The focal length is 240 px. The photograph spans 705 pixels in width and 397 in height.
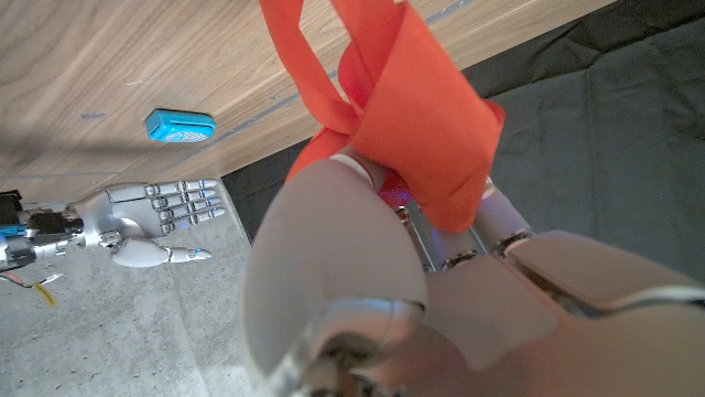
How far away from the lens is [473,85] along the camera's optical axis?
2.054ft

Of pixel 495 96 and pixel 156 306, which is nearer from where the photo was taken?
pixel 495 96

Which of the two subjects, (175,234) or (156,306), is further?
(175,234)

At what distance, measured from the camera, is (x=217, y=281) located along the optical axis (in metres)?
0.93

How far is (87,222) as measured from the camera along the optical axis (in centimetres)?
33.9

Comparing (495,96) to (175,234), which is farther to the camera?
(175,234)

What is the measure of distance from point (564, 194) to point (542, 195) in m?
0.04

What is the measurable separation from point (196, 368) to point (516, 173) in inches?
44.18

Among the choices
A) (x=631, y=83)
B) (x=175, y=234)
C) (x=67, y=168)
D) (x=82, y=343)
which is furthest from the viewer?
(x=175, y=234)

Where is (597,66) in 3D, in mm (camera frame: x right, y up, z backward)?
(533, 289, -534)

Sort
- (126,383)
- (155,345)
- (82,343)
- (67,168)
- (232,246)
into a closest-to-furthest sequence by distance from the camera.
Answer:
(67,168), (82,343), (126,383), (155,345), (232,246)

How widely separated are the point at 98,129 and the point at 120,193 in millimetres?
86

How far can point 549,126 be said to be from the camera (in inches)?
23.25

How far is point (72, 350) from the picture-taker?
0.58m

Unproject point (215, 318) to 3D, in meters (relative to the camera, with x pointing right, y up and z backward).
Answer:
(-0.508, -0.362, -0.897)

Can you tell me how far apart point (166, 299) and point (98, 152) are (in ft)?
1.72

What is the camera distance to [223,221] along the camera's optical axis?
996 mm

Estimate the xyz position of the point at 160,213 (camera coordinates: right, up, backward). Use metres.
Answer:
(-0.329, -0.004, -0.416)

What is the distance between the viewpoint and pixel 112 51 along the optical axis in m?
0.23

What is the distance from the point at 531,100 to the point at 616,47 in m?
0.16

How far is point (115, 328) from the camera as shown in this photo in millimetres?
653

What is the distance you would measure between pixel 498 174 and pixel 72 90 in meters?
0.80

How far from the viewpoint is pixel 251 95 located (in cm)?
38.2
